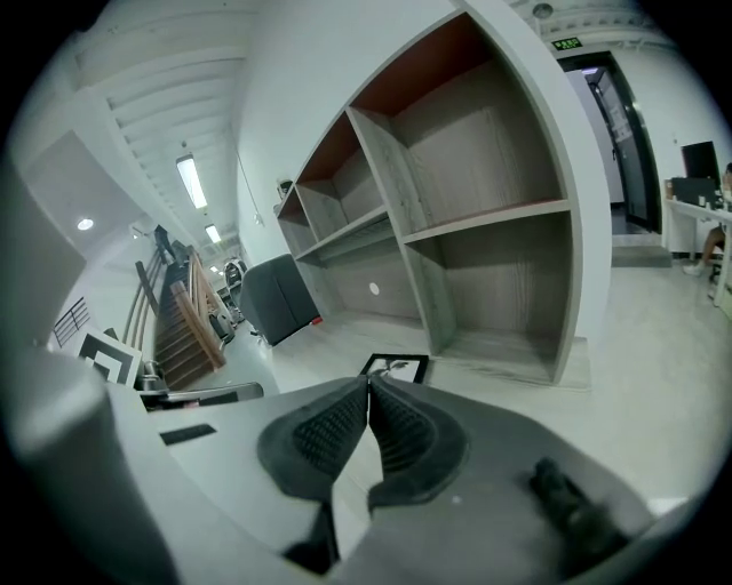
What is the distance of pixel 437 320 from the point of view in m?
0.370

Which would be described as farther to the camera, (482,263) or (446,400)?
(482,263)

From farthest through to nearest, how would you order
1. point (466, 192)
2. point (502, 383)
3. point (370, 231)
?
point (370, 231) > point (466, 192) > point (502, 383)

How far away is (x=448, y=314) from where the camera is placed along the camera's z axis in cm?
40.4

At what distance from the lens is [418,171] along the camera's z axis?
0.323m

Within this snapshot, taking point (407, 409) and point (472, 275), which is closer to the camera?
point (407, 409)

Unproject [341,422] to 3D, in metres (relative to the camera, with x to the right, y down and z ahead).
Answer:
(-0.015, 0.068, 0.077)

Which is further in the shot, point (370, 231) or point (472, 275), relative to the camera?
point (370, 231)

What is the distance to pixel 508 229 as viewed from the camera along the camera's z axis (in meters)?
0.259

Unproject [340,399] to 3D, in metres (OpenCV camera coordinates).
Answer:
(-0.015, 0.054, 0.078)

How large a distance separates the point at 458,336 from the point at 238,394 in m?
0.442

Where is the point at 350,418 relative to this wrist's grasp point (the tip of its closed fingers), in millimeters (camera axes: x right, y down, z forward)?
(-4, 18, -23)

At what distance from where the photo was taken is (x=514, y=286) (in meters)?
0.295

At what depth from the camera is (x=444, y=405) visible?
0.226 ft

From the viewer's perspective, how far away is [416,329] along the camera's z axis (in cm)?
50.1

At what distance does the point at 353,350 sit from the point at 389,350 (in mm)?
122

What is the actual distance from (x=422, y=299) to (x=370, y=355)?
0.772ft

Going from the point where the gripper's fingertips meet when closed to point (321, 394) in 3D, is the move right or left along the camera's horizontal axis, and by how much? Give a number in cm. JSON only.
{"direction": "left", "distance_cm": 1.8}

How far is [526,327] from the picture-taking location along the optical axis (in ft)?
0.992

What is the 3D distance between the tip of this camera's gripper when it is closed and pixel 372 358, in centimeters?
35.1

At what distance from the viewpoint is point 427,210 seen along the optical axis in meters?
0.343

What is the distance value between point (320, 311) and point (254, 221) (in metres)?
1.715

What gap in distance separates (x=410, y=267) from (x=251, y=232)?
272.9cm

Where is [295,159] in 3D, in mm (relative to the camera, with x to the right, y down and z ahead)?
(-322, -577, 606)

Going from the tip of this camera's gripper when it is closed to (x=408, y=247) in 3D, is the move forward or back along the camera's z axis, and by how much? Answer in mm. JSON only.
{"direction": "forward", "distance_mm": 197}

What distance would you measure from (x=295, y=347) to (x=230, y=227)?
4.373m

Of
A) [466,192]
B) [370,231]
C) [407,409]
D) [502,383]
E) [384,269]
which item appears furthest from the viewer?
[384,269]
